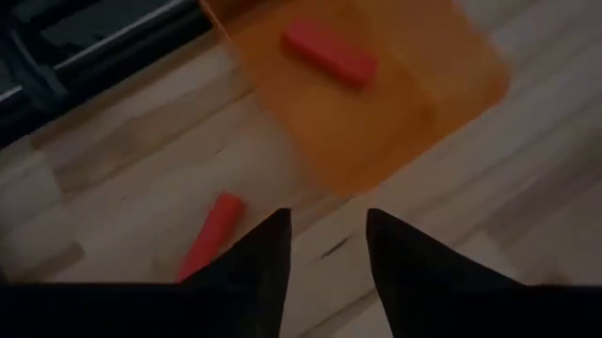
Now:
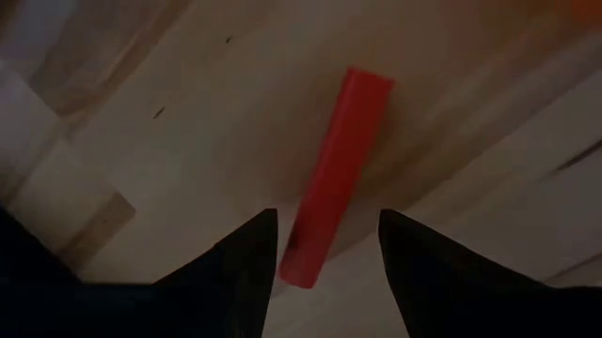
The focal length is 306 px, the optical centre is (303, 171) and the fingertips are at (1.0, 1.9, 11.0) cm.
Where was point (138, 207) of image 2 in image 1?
[88, 251]
